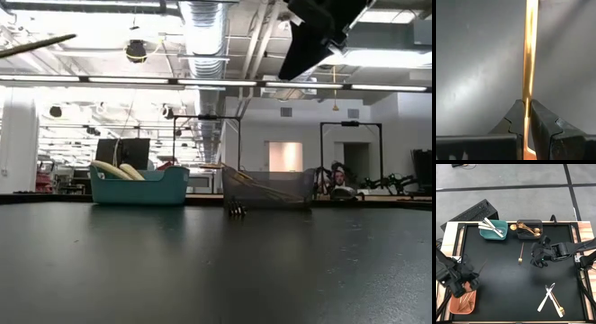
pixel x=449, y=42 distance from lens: 0.267 m
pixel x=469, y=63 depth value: 0.264 m
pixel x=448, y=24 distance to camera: 0.277 m
